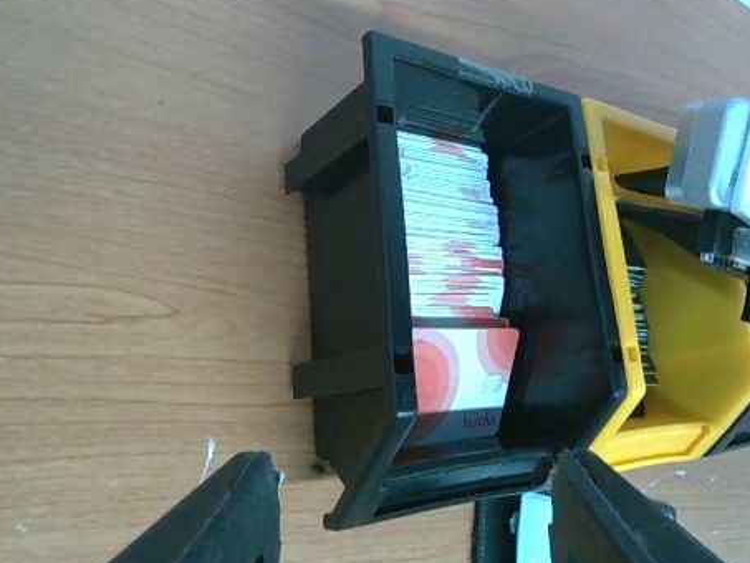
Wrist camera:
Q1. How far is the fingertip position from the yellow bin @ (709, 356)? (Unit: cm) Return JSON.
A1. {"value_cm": 31.7}

